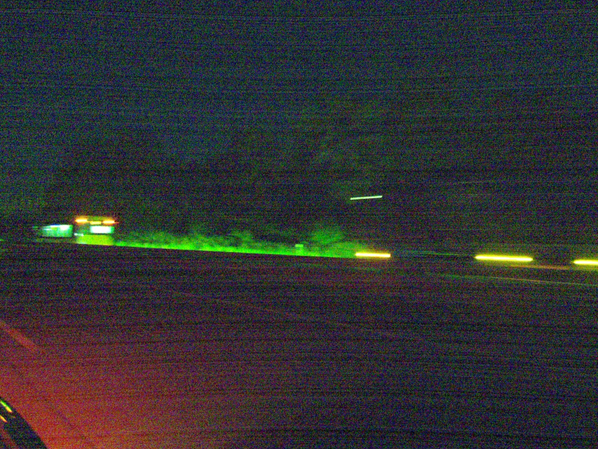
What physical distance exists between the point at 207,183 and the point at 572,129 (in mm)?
50692

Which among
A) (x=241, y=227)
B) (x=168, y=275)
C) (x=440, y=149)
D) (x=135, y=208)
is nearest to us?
(x=168, y=275)

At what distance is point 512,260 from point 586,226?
101 inches

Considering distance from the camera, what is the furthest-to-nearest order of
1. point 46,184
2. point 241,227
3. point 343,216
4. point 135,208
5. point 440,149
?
1. point 46,184
2. point 135,208
3. point 343,216
4. point 241,227
5. point 440,149

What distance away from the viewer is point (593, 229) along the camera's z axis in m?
10.9

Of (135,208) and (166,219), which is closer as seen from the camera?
(166,219)

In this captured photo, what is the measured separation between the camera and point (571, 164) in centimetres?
1124

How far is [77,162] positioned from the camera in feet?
218

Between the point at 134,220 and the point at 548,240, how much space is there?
2325 inches

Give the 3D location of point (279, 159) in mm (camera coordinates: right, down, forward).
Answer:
(-2831, -9422, 57544)

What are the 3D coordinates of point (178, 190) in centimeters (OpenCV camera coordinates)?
(-2178, -601, 6999)

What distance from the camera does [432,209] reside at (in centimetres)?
1430

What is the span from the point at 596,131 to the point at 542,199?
2252cm

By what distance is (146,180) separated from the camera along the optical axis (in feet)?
229

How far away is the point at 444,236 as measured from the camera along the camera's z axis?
13934 millimetres

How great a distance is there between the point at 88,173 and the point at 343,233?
50.2 m

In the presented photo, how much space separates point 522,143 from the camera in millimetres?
27466

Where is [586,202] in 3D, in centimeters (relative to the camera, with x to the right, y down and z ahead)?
(846, -63, 1098)

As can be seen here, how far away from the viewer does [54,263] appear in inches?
745

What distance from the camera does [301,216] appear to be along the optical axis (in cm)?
6039

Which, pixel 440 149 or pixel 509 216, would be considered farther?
pixel 440 149

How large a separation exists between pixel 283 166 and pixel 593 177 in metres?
40.0
